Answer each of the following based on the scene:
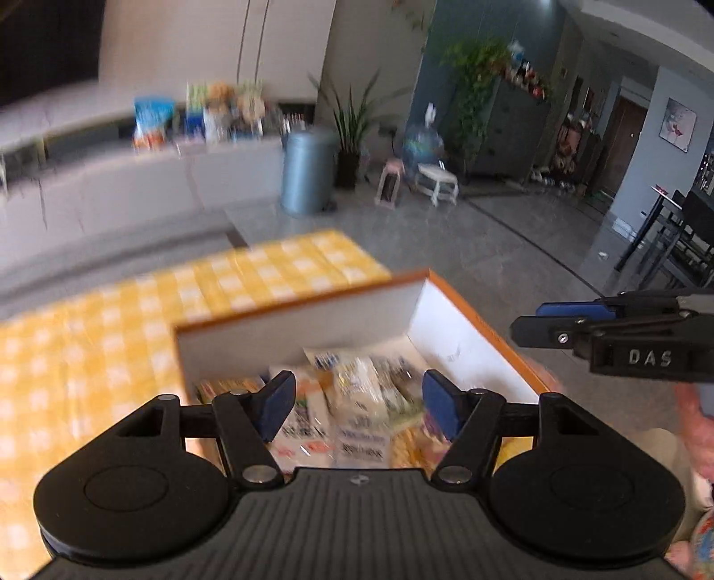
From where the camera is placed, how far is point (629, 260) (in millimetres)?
2198

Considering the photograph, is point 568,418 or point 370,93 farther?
point 370,93

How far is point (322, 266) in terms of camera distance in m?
0.55

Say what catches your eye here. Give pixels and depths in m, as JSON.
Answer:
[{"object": "snack packets", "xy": [353, 402], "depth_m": 0.307}, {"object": "box", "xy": [313, 319], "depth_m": 0.332}]

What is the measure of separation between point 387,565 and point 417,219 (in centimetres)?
180.4

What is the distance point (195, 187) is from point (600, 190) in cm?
514.8

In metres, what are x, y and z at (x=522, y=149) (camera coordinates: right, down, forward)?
(1.551, -1.404, 2.648)

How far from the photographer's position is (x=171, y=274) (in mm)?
457

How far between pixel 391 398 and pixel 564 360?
114.9 cm

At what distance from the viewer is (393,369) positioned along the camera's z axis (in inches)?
13.50

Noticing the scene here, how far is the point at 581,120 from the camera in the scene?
339.9 centimetres

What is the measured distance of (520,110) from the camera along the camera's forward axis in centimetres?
225.6

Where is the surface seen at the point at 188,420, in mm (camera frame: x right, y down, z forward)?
(-49, 35, 84)

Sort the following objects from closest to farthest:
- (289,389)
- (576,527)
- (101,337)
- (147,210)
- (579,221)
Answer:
1. (576,527)
2. (289,389)
3. (101,337)
4. (147,210)
5. (579,221)

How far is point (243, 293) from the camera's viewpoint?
18.07 inches

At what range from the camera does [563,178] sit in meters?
3.73

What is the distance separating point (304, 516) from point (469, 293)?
4.412 feet

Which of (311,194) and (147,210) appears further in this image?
(311,194)
